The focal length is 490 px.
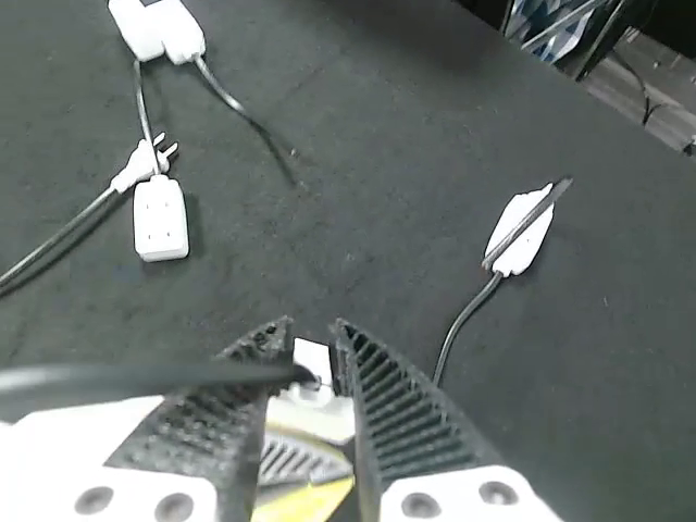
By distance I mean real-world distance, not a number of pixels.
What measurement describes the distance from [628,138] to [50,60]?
0.462 m

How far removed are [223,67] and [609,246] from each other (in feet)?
1.062

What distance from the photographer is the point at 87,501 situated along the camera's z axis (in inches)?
2.77

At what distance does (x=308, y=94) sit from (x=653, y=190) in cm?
27.4

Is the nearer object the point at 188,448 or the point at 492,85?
the point at 188,448

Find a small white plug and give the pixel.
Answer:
[312, 368]

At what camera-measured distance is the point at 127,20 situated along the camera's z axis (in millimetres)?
375

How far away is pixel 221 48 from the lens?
0.406 metres

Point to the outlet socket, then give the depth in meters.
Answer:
(159, 218), 0.322 meters

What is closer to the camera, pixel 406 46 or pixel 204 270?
pixel 204 270

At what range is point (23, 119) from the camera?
1.213 ft

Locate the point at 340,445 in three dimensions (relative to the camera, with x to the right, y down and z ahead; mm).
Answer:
(0, 64, 164)

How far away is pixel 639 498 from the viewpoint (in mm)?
292

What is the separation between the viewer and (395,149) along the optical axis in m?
0.377

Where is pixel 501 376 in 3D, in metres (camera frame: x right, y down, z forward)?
(0.102, 0.078, 0.315)

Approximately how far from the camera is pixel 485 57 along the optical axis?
16.44 inches

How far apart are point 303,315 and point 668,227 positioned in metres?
0.274

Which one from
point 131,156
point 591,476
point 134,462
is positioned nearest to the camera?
point 134,462

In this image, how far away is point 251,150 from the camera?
1.214 feet
